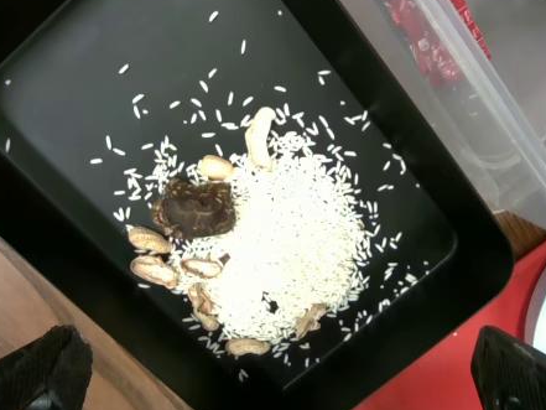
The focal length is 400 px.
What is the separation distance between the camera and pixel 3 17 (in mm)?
183

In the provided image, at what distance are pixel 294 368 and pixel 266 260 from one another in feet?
0.257

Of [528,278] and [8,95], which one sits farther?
[528,278]

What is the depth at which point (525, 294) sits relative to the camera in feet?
0.846

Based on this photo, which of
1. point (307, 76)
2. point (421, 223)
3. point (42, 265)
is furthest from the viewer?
point (421, 223)

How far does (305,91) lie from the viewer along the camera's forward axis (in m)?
0.218

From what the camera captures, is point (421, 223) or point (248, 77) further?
point (421, 223)

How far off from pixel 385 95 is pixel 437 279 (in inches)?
4.72

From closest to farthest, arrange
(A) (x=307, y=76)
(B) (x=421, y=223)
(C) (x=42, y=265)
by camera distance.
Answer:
(C) (x=42, y=265) < (A) (x=307, y=76) < (B) (x=421, y=223)

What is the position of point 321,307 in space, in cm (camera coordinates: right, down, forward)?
(3.0, 6.3, 24.5)

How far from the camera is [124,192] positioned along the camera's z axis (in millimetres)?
223

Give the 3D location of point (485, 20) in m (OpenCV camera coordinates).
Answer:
(0.117, -0.101, 0.216)

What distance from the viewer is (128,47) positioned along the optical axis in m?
0.207

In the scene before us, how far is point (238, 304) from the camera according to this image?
0.791 ft

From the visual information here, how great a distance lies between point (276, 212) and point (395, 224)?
2.85 inches

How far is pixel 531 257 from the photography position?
25.0 cm

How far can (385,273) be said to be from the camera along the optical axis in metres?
0.247

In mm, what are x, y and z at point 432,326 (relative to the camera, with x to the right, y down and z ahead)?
(91, 69, 226)

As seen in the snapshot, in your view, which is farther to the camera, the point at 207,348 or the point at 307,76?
the point at 207,348

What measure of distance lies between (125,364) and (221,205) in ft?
0.412

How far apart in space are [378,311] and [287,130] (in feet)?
0.416

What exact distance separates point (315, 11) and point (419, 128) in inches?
3.00

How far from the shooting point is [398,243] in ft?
0.797
